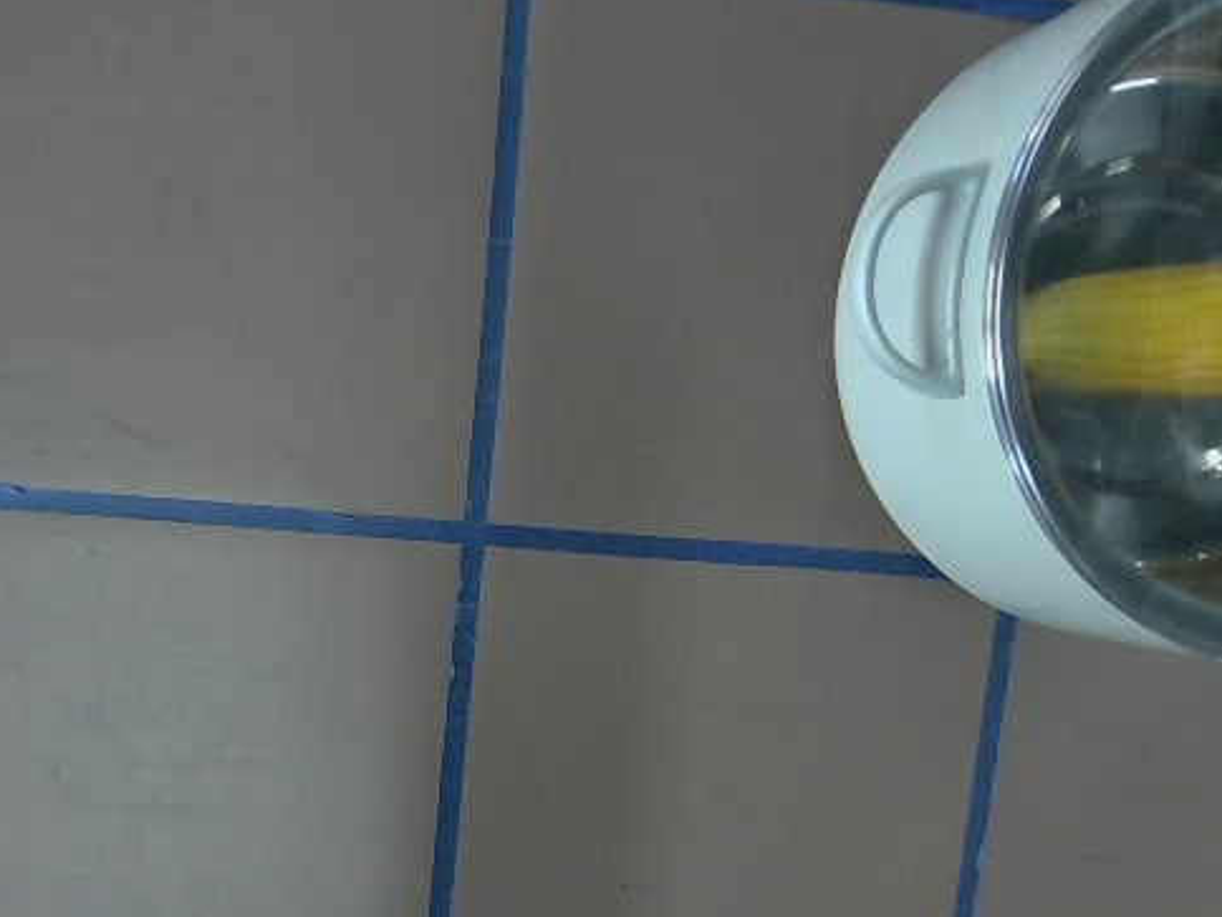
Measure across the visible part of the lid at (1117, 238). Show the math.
Physical span ≈ 18.4 cm
Endpoints: (1117, 18), (1117, 605)
Span in pixels = 605 - 18 = 587 px
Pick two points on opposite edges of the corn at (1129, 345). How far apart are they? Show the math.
Physical span ≈ 4.4 cm
Endpoints: (1129, 271), (1129, 392)
Span in pixels = 392 - 271 = 121 px
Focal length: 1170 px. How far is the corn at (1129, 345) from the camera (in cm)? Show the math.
Depth = focal length · physical span / span in pixels = 1170 · 4.4 / 121 = 42.5 cm
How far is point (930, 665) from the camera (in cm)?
51.8
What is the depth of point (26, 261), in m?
0.47
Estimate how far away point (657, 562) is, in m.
0.50
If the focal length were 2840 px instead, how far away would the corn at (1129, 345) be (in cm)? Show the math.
Depth = focal length · physical span / span in pixels = 2840 · 4.4 / 121 = 103.3 cm
